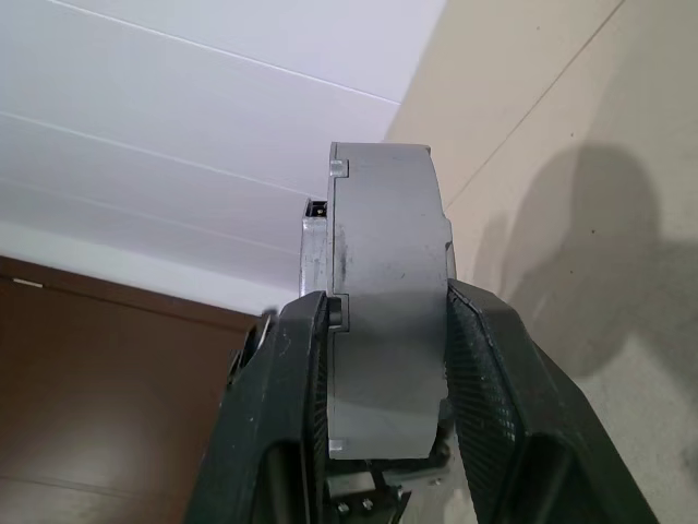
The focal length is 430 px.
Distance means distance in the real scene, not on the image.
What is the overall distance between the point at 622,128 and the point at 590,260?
0.190ft

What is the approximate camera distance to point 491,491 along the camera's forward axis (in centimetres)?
6.8

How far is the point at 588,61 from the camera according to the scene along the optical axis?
21.6 cm

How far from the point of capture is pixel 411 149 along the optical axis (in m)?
0.117

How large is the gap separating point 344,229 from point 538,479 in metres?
0.061

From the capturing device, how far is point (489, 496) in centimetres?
6.8

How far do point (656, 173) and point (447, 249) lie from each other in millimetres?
110

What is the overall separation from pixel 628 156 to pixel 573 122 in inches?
2.07

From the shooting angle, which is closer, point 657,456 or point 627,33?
point 657,456

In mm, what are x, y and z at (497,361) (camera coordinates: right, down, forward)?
(24, 16, 68)

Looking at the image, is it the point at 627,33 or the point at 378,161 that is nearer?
the point at 378,161

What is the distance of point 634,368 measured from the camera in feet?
0.468

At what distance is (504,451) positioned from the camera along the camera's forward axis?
0.206 ft

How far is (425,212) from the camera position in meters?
0.102

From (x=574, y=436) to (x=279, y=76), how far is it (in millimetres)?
709

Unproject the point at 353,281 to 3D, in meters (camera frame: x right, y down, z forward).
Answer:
(0.002, 0.004, 0.094)

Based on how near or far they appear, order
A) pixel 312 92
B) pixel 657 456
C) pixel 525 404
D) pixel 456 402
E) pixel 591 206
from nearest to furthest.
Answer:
pixel 525 404, pixel 456 402, pixel 657 456, pixel 591 206, pixel 312 92

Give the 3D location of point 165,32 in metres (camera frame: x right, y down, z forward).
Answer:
(-0.272, -0.347, 0.644)

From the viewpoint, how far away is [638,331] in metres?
0.145

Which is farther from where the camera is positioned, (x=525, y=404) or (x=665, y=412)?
(x=665, y=412)

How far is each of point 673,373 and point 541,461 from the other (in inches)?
3.91

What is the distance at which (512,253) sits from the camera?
9.59 inches

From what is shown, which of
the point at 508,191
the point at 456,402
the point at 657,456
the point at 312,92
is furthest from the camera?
the point at 312,92
